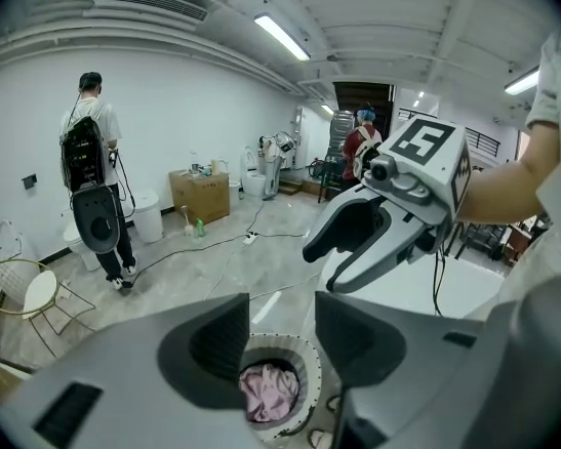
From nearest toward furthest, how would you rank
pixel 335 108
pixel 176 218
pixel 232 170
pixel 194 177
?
pixel 194 177 < pixel 176 218 < pixel 232 170 < pixel 335 108

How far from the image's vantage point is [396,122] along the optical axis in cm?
240.5

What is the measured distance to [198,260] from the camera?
1.438m

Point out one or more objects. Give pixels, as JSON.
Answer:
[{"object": "pink cloth", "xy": [269, 389]}]

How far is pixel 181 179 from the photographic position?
187.0 cm

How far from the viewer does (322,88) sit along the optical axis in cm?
328.5

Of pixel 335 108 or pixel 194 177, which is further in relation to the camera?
pixel 335 108

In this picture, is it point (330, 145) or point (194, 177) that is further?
point (330, 145)

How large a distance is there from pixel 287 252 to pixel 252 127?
2.954 m

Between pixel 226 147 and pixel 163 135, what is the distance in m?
1.217

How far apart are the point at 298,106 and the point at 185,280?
17.399ft

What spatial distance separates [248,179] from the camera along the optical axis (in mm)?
3207

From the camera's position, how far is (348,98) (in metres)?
3.063

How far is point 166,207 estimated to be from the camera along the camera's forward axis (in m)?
2.222

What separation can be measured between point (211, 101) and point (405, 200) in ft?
10.522

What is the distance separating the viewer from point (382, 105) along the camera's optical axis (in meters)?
2.792

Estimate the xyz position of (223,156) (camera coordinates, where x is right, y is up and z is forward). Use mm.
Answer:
(-1136, 1344, 2797)

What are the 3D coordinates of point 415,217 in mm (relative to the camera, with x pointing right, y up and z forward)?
(121, 5, 112)
